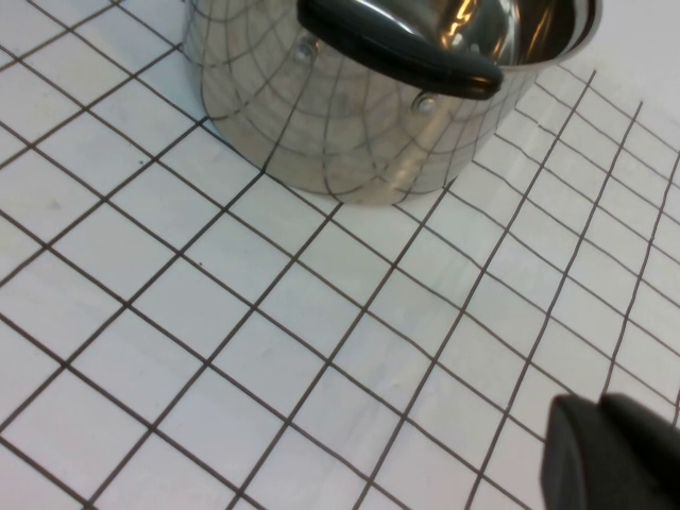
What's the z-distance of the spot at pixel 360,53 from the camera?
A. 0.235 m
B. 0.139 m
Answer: A
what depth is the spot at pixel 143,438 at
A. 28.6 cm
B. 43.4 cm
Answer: A
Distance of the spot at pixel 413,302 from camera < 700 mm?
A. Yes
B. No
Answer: A
